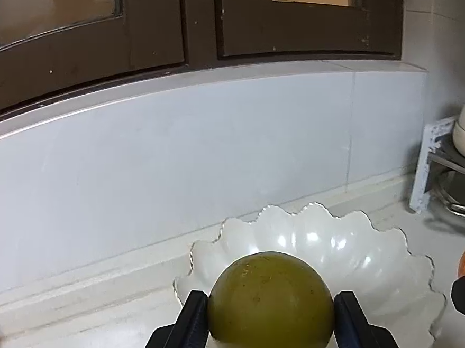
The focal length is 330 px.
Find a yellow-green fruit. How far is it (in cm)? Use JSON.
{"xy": [270, 308], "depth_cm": 9.8}
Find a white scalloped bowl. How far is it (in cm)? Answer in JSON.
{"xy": [358, 258], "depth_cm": 41.6}
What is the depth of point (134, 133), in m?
0.32
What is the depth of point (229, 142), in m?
0.38
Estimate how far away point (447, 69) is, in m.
0.51
